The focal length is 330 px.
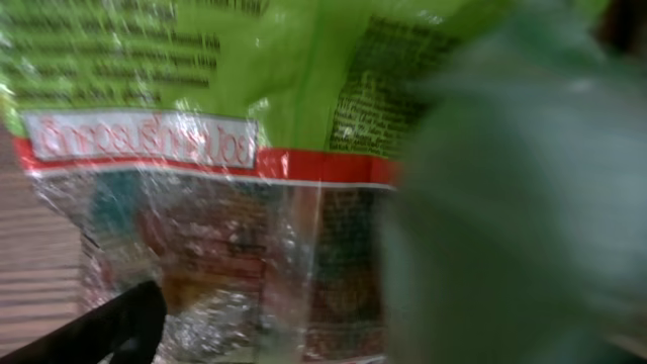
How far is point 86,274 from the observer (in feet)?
0.38

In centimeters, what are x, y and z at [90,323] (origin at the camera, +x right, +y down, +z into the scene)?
(-4.9, 3.0, 6.8)

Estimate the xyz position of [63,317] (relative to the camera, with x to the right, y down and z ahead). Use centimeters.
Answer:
(-10.0, 5.2, 12.5)

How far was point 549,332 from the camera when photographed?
71 millimetres

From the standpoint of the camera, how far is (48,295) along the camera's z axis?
0.12m

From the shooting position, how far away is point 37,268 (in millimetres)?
115

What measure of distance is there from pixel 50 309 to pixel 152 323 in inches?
2.61

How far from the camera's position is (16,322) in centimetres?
12.3

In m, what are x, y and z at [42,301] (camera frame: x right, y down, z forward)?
(-0.105, 0.044, 0.121)

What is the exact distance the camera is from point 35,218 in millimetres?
108

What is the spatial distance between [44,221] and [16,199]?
10mm

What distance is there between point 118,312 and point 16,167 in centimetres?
6.3

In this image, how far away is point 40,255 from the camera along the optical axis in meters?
0.11

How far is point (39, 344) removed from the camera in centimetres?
6.1

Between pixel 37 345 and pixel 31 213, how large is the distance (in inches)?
2.58

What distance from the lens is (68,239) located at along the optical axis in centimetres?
11.2
